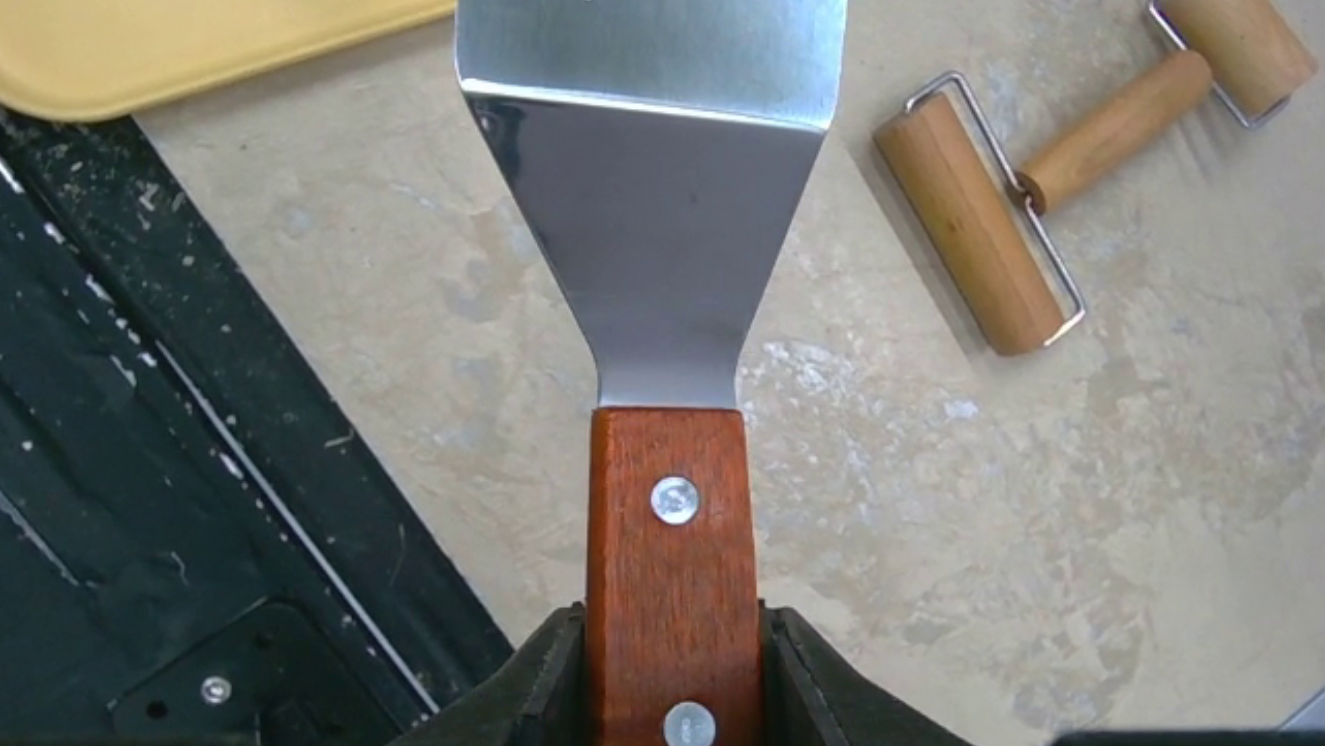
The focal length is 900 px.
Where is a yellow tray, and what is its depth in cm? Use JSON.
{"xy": [85, 21], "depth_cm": 27.3}
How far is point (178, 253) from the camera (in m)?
0.306
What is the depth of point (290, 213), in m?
0.300
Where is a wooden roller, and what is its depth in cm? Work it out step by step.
Position in the image: (927, 147)
Edges: (909, 114), (1040, 347)
Size in the image = √((1040 - 909)² + (347 - 114)²) = 267 px
Actual size ≈ 10.4 cm
Depth = focal length · actual size / size in the image = 900 · 10.4 / 267 = 35.1 cm
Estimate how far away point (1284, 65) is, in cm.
35.4
